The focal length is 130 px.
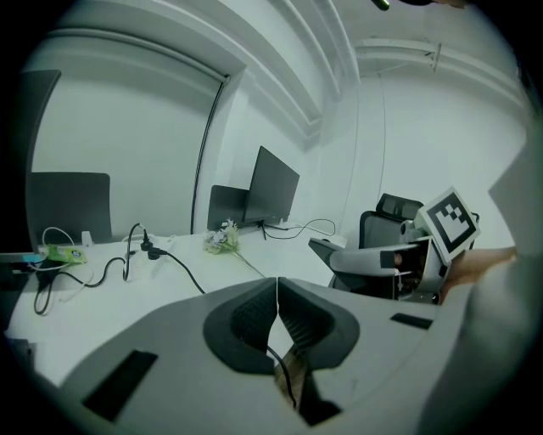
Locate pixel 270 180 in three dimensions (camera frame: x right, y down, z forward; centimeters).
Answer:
(-2.1, -19.4, 67.3)

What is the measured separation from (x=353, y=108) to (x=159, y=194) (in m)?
1.91

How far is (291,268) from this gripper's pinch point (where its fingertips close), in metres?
0.40

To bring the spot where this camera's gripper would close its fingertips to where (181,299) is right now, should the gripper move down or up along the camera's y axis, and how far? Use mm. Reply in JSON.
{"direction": "down", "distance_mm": 133}

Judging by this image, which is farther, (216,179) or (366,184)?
(366,184)

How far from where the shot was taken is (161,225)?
2.002ft

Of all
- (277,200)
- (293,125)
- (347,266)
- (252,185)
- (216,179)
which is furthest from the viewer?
(293,125)

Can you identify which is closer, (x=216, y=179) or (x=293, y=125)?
(x=216, y=179)

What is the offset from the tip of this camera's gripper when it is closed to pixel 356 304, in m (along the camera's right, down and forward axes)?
(0.039, -0.003, -0.053)

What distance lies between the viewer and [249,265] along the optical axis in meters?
0.43

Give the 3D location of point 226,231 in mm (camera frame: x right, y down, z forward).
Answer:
(-186, 58, 476)

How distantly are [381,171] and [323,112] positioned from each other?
0.93 metres

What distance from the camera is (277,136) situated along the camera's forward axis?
36.18 inches

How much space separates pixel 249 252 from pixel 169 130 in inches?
30.60

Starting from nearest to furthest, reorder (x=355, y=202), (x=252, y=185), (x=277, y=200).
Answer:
(x=252, y=185)
(x=277, y=200)
(x=355, y=202)

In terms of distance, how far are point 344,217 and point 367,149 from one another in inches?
29.22

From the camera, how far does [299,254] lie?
60.8cm

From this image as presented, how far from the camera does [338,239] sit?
1.02 meters

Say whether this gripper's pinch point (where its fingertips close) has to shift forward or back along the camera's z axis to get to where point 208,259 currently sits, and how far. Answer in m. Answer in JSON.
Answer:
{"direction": "forward", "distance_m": 0.295}

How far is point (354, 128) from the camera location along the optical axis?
1062 millimetres

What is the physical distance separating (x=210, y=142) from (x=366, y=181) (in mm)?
1336

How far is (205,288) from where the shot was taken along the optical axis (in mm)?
279

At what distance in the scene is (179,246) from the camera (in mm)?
425

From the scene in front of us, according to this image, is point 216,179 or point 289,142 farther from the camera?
point 289,142

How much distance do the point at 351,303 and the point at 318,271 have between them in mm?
476

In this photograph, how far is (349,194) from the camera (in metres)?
1.16

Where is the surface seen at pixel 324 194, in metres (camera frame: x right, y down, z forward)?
(0.541, -0.241, 1.312)
